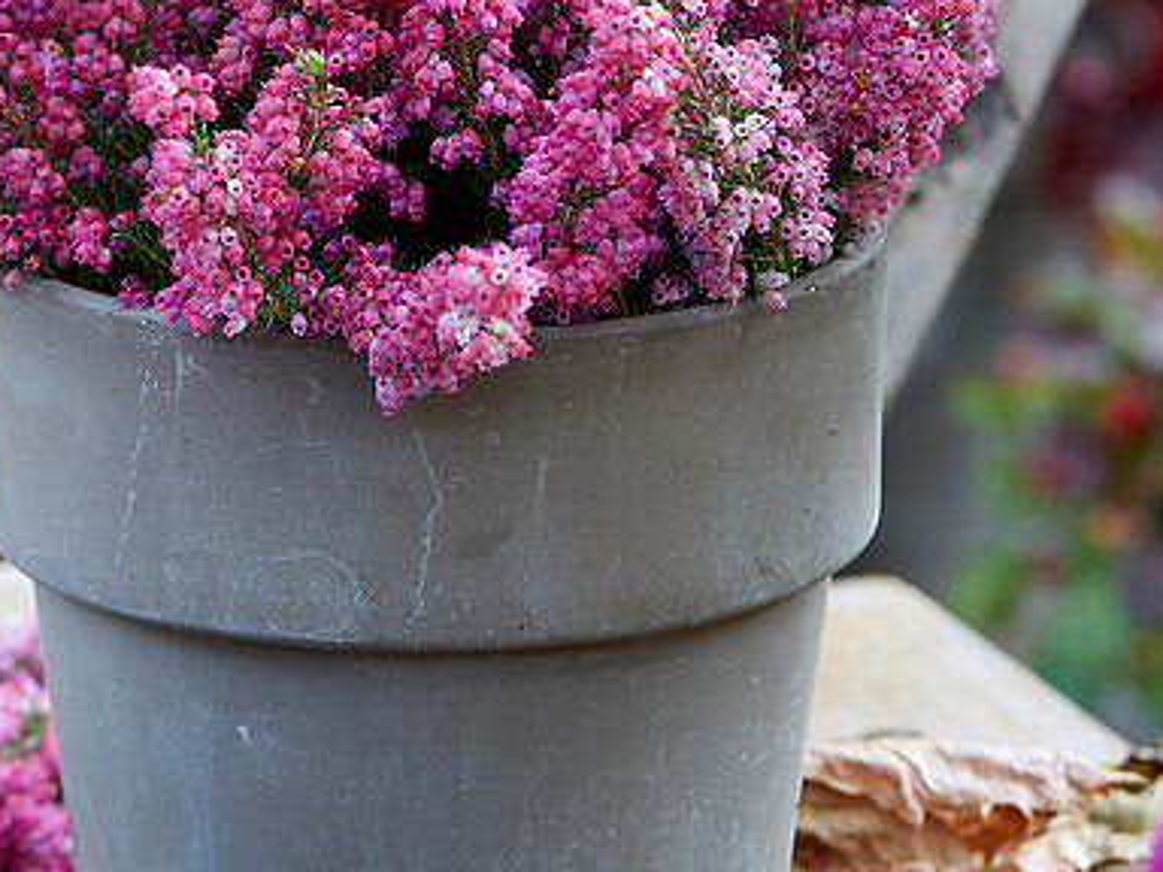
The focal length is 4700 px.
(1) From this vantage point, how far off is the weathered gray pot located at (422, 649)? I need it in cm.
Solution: 72.5 centimetres
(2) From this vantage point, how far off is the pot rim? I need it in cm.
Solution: 71.5 centimetres
